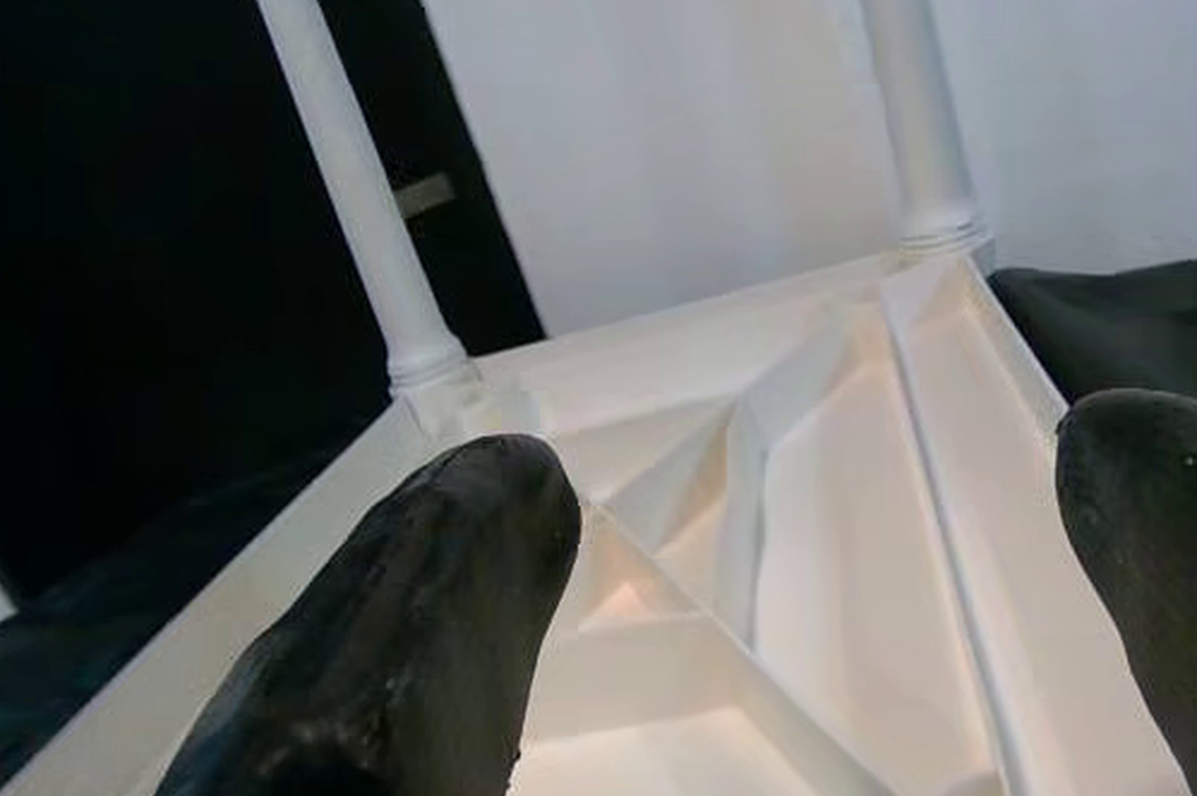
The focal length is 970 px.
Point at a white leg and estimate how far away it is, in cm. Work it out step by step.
Location: (941, 219)
Edges: (866, 17), (930, 5)
Span in the image = sqrt((930 - 866)^2 + (17 - 5)^2) = 65 px
Real span ≈ 3.4 cm
Distance from the camera = focal length * real span / span in the image = 970 * 3.4 / 65 = 50.7 cm
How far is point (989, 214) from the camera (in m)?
0.559
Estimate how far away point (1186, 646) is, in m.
0.078
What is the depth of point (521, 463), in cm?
9.6
